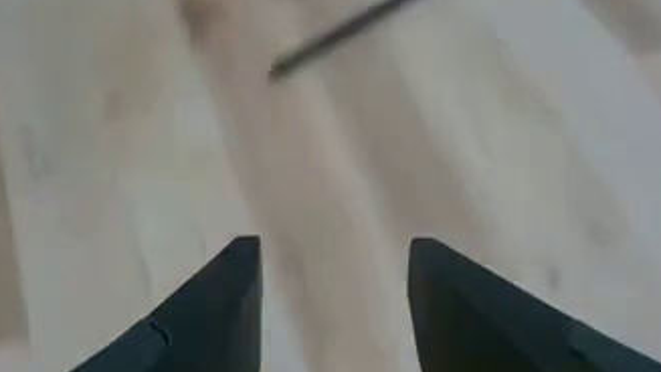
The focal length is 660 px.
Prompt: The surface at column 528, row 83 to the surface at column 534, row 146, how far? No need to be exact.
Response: The surface at column 528, row 83 and the surface at column 534, row 146 are 3 centimetres apart.

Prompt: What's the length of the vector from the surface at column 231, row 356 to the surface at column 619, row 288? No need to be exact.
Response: The surface at column 231, row 356 and the surface at column 619, row 288 sit about 21 centimetres from each other.

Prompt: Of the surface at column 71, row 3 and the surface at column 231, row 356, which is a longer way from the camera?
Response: Ranking the surface at column 71, row 3 and the surface at column 231, row 356 by depth, the farther comes out as the surface at column 71, row 3.

